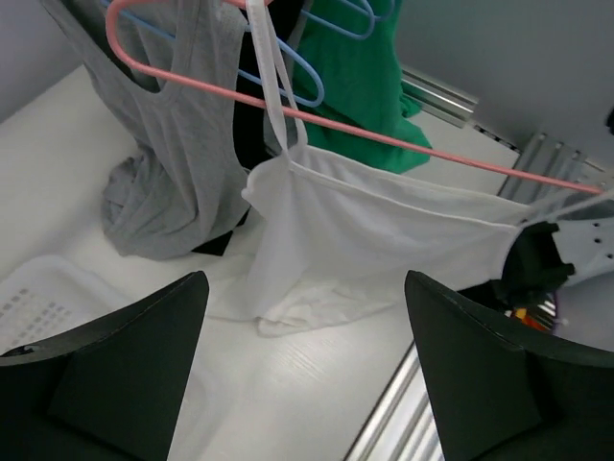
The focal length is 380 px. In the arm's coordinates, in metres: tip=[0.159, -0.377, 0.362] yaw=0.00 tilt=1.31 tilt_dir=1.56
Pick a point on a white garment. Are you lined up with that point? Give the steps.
White garment: at (348, 226)
Going straight down, the gripper lands at: (301, 365)
Offset right in the image ~ 0.040 m
Offset up in the image ~ 0.095 m
Image right, in the arm's axes = (cos(yaw), sin(yaw)) = (cos(0.00), sin(0.00)) = (1.000, 0.000)
Image up, in the arm's axes = (-sin(yaw), cos(yaw)) = (0.000, 1.000)
Move = offset right * image right + offset up * image up = 0.040 * (1.000, 0.000) + 0.095 * (0.000, 1.000) = (0.040, 0.095) m
Target = tip + move = (0.159, -0.377) + (0.040, 0.095) = (0.199, -0.282) m
Length of the move = sqrt(0.040**2 + 0.095**2) = 0.103 m
Lined up (within 0.02 m)? 0.103 >= 0.02, so no
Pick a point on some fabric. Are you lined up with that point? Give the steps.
Fabric: at (171, 199)
Going straight down, the gripper lands at: (301, 365)
Offset right in the image ~ -0.176 m
Offset up in the image ~ 0.208 m
Image right, in the arm's axes = (cos(yaw), sin(yaw)) = (cos(0.00), sin(0.00)) = (1.000, 0.000)
Image up, in the arm's axes = (-sin(yaw), cos(yaw)) = (0.000, 1.000)
Move = offset right * image right + offset up * image up = -0.176 * (1.000, 0.000) + 0.208 * (0.000, 1.000) = (-0.176, 0.208) m
Target = tip + move = (0.159, -0.377) + (-0.176, 0.208) = (-0.017, -0.169) m
Length of the move = sqrt((-0.176)**2 + 0.208**2) = 0.272 m
Lined up (within 0.02 m)? 0.272 >= 0.02, so no
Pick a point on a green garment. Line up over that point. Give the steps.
Green garment: at (359, 71)
Going straight down, the gripper lands at: (301, 365)
Offset right in the image ~ 0.058 m
Offset up in the image ~ 0.269 m
Image right, in the arm's axes = (cos(yaw), sin(yaw)) = (cos(0.00), sin(0.00)) = (1.000, 0.000)
Image up, in the arm's axes = (-sin(yaw), cos(yaw)) = (0.000, 1.000)
Move = offset right * image right + offset up * image up = 0.058 * (1.000, 0.000) + 0.269 * (0.000, 1.000) = (0.058, 0.269) m
Target = tip + move = (0.159, -0.377) + (0.058, 0.269) = (0.217, -0.108) m
Length of the move = sqrt(0.058**2 + 0.269**2) = 0.275 m
Lined up to begin with (within 0.02 m)? 0.275 >= 0.02, so no
